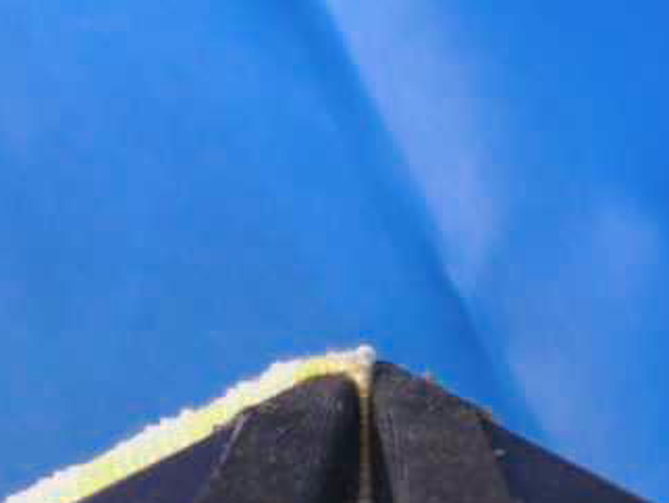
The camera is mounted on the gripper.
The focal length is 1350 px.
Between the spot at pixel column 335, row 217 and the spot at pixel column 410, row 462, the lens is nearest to the spot at pixel column 410, row 462.
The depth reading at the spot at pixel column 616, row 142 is 283mm.
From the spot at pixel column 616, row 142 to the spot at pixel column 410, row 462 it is 184mm.
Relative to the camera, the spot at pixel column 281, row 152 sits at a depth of 286mm.
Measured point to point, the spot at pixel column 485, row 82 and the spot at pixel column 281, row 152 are 46mm apart.
